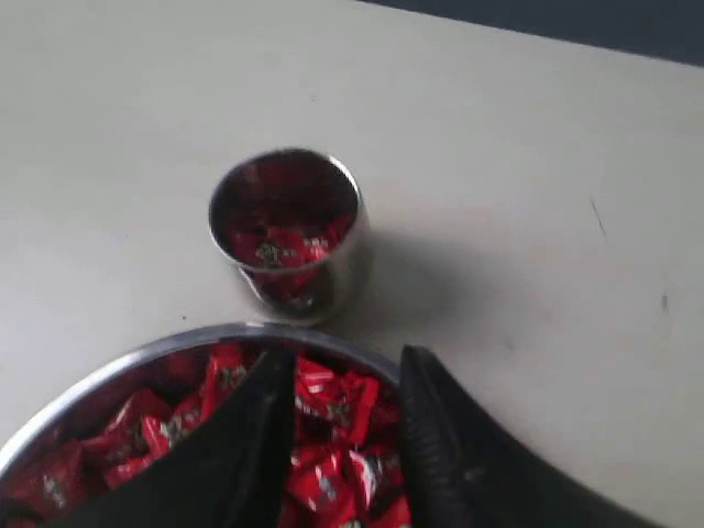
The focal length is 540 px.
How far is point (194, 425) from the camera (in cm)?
24.4
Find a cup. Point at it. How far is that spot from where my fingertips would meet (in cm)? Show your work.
Where the fingertips would meet: pixel (347, 385), depth ≈ 12.0 cm
Cup: pixel (331, 284), depth ≈ 24.0 cm
Forward = object depth - fingertip depth = 24.0 - 12.0 = 12.0 cm
Right of the fingertips ≈ -0.7 cm
Down from the fingertips ≈ -1.3 cm
Straight-line distance = √(forward² + right² + down²) = √(12.0² + (-0.7)² + (-1.3)²) = 12.1 cm
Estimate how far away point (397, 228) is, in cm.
30.9
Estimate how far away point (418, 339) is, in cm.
27.7
